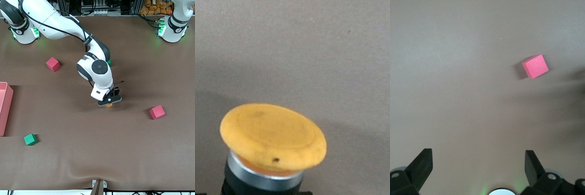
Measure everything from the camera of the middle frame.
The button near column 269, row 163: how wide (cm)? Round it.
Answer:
~4 centimeters.
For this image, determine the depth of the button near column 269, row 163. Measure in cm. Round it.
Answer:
~11 centimeters.
